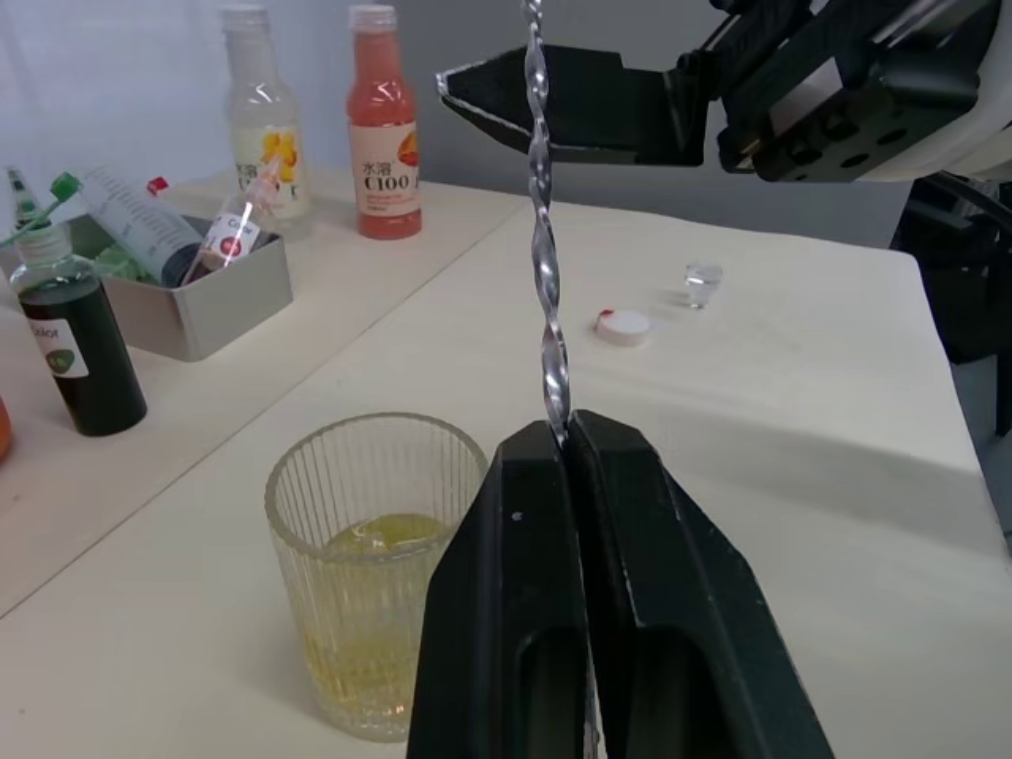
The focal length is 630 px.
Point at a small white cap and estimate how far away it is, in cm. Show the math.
Location: (623, 328)
Edges: (595, 328), (650, 328)
Size in pixels = 650 - 595 = 55 px
Physical size: about 3.9 cm
Depth = focal length * physical size / size in pixels = 630 * 3.9 / 55 = 44.7 cm
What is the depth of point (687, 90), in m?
0.17
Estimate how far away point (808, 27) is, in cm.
14.1
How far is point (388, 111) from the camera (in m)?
0.57
